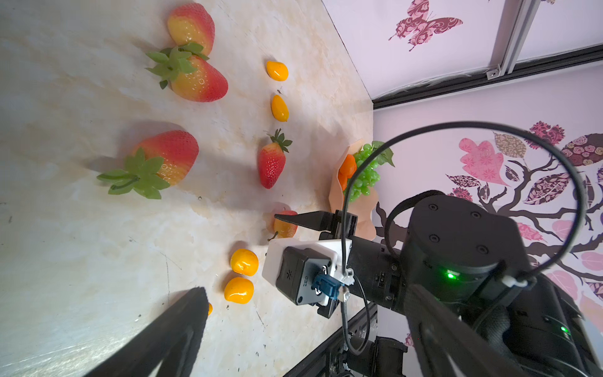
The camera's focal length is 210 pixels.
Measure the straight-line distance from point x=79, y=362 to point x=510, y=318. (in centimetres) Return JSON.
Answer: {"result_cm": 33}
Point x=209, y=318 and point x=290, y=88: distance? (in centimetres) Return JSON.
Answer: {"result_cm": 33}
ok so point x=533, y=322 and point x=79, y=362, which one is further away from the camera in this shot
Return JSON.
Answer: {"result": "point x=533, y=322"}
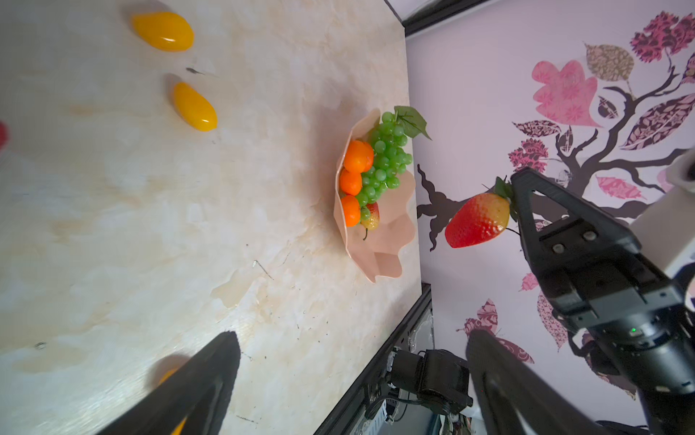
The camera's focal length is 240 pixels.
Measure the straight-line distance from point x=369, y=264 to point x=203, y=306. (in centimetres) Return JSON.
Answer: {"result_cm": 24}
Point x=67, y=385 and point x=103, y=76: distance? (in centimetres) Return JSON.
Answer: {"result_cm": 18}
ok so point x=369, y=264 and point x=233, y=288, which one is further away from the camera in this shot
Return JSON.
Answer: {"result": "point x=369, y=264"}
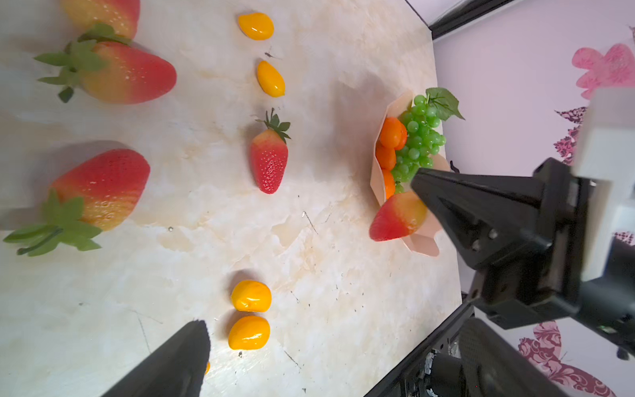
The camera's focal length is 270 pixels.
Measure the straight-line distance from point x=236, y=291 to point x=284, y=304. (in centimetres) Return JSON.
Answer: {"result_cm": 7}
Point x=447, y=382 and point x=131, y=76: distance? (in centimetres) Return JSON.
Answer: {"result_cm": 57}
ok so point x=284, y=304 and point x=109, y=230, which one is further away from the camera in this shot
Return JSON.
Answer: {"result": "point x=284, y=304"}
